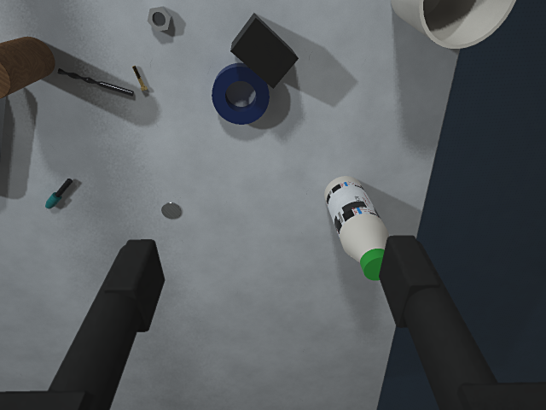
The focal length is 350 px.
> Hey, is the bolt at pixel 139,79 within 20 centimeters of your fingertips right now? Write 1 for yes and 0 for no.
0
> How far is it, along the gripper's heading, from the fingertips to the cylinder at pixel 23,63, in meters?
Ignoring sideways offset, the cylinder at pixel 23,63 is ahead of the fingertips along the gripper's pointing direction by 0.238 meters.
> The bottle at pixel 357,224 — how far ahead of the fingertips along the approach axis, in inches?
The remaining forward travel before the fingers are even with the bottle at pixel 357,224 is 8.1 inches.
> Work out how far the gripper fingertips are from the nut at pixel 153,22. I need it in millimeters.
The nut at pixel 153,22 lies roughly 313 millimeters from the fingertips.
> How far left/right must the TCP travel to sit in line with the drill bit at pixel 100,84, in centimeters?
The lateral offset of the drill bit at pixel 100,84 from the gripper fingertips is 17.3 centimeters to the left.
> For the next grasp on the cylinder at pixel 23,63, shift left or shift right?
To center on the cylinder at pixel 23,63, the arm must translate left.
